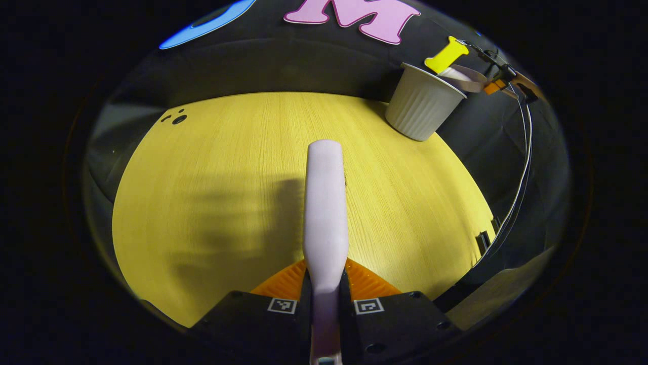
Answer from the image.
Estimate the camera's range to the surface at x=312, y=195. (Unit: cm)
13.5
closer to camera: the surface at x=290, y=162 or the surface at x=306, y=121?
surface at x=290, y=162
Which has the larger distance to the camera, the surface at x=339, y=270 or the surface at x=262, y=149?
surface at x=262, y=149
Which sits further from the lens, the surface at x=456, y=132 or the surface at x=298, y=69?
surface at x=456, y=132
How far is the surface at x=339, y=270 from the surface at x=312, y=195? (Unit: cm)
7.3
